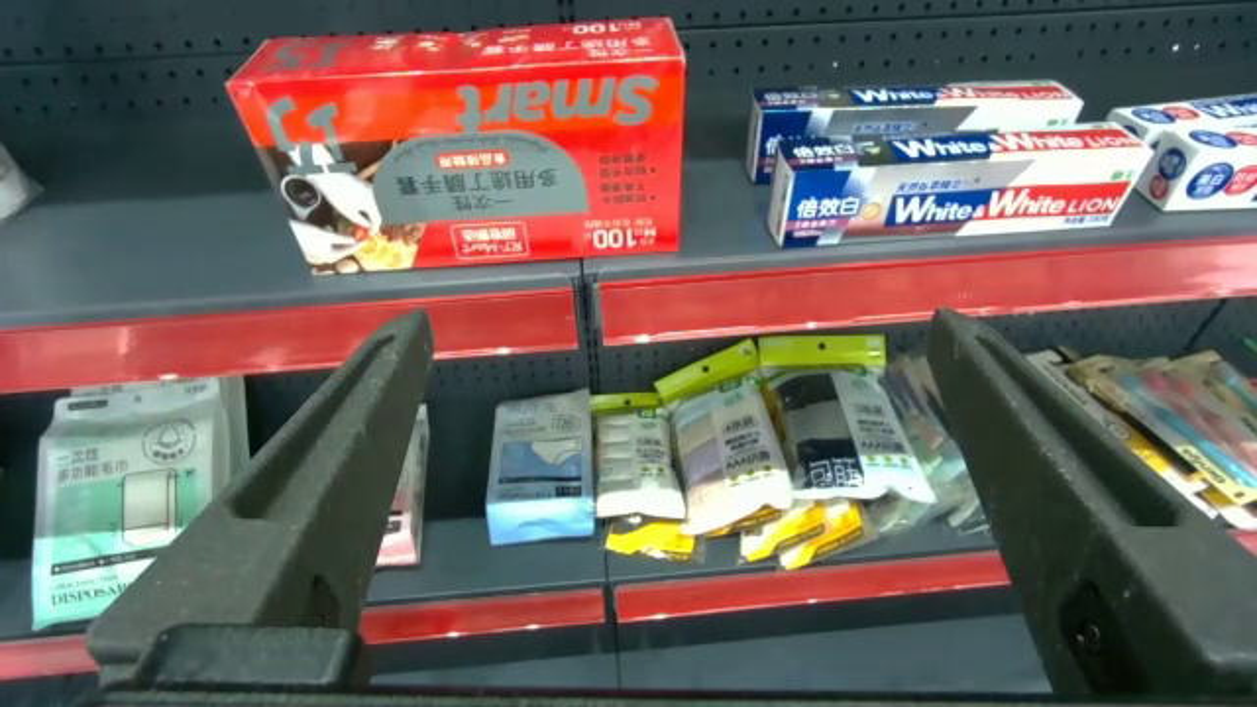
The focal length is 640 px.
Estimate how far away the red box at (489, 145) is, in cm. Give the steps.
True size ≈ 23.1 cm
Endpoints: (262, 158), (679, 135)
Apparent size = √((679 − 262)² + (158 − 135)²) = 418 px
Depth = focal length × true size ÷ apparent size = 640 × 23.1 ÷ 418 = 35.4 cm
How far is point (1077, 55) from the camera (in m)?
0.634
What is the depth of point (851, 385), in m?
0.776
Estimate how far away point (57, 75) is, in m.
0.553
